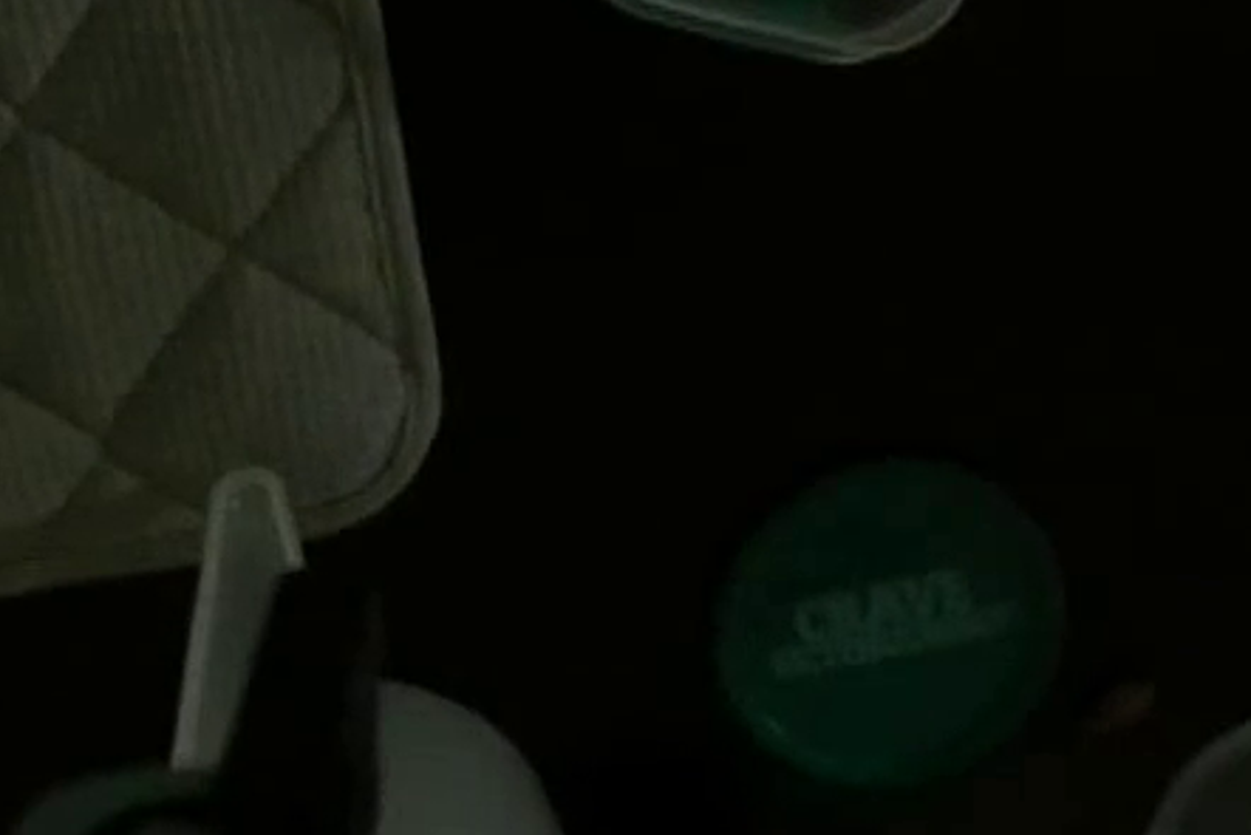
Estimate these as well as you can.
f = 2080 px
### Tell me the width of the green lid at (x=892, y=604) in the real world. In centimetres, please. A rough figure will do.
~8 cm

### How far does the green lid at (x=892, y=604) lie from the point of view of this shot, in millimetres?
~510 mm

